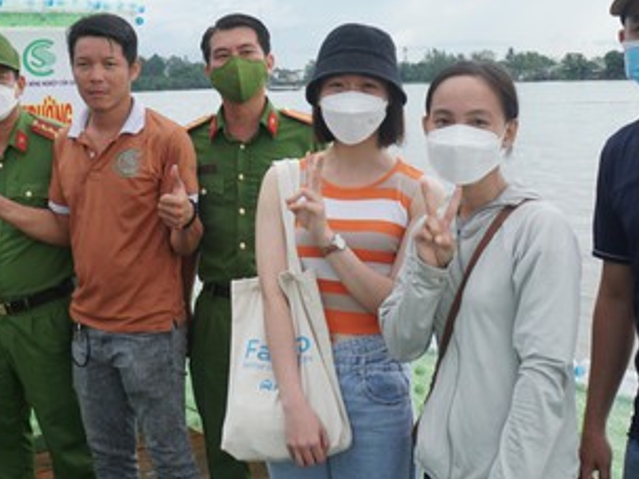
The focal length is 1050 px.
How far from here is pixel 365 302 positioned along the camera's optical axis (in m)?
2.28

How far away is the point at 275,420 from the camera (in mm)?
2306

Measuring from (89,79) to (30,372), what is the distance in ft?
3.27

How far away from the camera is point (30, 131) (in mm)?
3350

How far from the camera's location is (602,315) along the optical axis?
2347mm

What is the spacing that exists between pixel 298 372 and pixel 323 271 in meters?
0.23

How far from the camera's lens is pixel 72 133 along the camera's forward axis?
3125mm

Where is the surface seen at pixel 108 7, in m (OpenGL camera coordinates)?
(-1.01, 1.11, -4.94)

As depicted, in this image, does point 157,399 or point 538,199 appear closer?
point 538,199

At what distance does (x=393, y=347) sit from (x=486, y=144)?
448mm

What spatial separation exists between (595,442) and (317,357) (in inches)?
24.3

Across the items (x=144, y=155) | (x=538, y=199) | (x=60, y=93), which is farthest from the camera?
(x=60, y=93)

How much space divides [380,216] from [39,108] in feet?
9.55

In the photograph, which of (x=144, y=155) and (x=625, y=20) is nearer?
(x=625, y=20)

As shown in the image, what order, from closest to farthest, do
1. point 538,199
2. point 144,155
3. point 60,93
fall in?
point 538,199 < point 144,155 < point 60,93

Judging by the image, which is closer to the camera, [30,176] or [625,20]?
[625,20]

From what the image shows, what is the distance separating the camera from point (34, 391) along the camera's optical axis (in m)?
3.33

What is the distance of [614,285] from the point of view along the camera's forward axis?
230 centimetres

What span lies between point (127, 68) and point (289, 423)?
1.29 meters

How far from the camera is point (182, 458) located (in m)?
3.18

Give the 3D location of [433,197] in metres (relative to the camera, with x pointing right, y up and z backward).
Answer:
(0.24, 0.09, -2.30)

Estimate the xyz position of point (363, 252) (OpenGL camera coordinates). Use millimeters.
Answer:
(96, -27, -2333)

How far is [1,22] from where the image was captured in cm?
476
